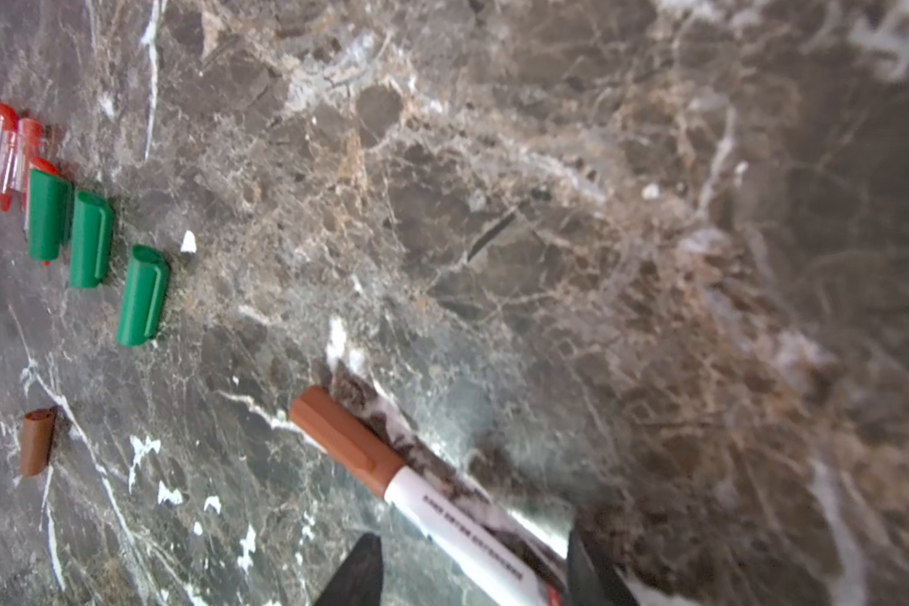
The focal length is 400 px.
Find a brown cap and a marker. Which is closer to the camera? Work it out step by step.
Brown cap: pixel (318, 415), depth ≈ 11.8 cm
Marker: pixel (494, 567), depth ≈ 9.7 cm
Compare the depths: 9.7 < 11.8
Answer: marker
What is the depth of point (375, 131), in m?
0.117
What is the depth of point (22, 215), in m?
0.236
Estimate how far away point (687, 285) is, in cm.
8.4
